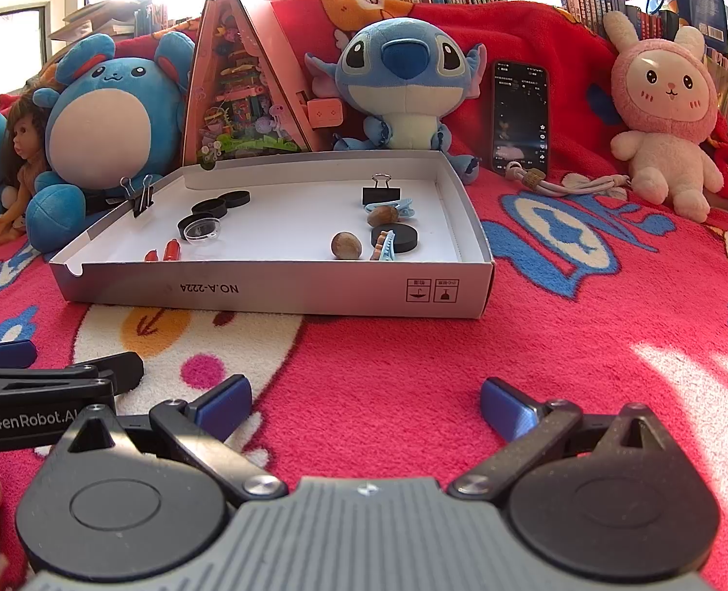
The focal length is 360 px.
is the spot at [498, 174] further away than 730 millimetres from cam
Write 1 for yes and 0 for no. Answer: 0
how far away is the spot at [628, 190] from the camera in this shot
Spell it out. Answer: three hundred fifty-three millimetres
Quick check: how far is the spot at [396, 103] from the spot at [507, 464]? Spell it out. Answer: three hundred sixty-three millimetres
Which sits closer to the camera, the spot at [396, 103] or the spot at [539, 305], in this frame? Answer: the spot at [539, 305]
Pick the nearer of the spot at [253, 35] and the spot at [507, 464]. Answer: the spot at [507, 464]
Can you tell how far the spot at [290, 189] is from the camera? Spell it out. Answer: three hundred sixty-one millimetres
